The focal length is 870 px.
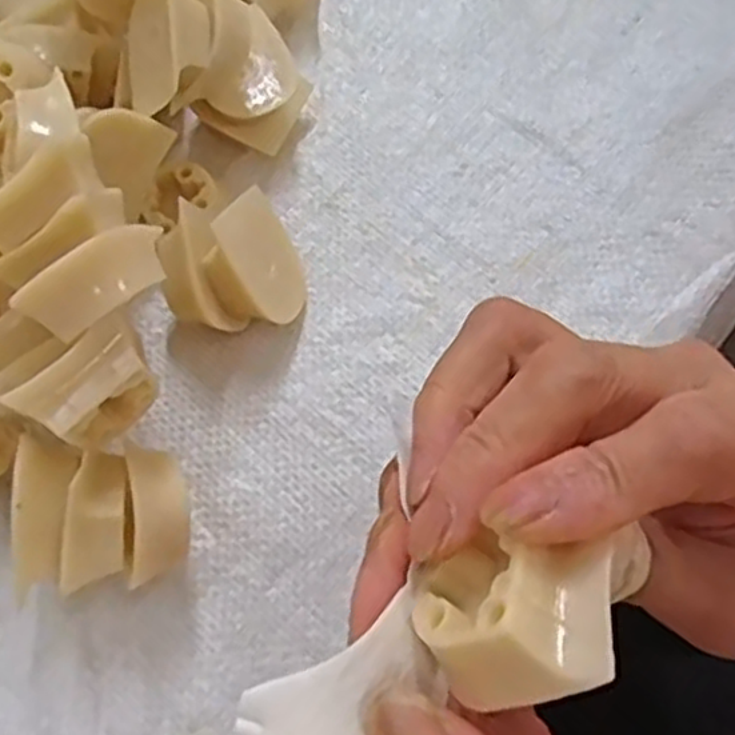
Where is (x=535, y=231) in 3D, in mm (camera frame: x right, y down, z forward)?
(67, -55, 343)

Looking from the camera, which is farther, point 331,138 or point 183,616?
point 331,138

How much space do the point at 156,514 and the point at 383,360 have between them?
0.338 ft

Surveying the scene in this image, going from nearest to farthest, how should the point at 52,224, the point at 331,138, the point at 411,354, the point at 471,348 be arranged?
the point at 471,348 → the point at 52,224 → the point at 411,354 → the point at 331,138

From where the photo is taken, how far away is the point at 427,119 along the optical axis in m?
0.36

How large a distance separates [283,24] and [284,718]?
11.86 inches

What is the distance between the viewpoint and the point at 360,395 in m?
0.32

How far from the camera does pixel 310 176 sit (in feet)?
1.15

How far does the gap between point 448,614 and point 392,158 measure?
0.738 ft

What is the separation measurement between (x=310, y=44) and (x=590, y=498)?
275 millimetres

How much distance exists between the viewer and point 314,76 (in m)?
0.36

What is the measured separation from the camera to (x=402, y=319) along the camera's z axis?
0.33 metres

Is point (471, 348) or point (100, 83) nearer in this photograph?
point (471, 348)

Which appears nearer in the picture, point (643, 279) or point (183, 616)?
point (183, 616)

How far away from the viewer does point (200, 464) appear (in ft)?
1.01

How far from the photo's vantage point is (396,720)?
0.547ft

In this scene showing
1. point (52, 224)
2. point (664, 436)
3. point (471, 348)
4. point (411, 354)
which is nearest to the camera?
point (664, 436)

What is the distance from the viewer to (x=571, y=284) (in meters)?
0.34

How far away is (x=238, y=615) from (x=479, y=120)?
0.716 feet

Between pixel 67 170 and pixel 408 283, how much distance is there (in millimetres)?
144

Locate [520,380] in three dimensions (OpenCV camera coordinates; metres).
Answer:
(0.032, 0.003, 0.179)

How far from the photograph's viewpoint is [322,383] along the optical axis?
320 millimetres

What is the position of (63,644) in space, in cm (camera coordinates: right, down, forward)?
(-9.8, 8.9, 28.5)
